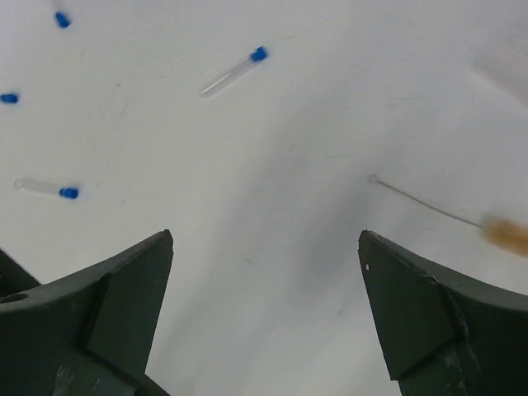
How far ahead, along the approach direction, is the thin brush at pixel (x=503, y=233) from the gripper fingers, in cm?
8.3
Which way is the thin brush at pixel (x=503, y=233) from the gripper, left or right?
right
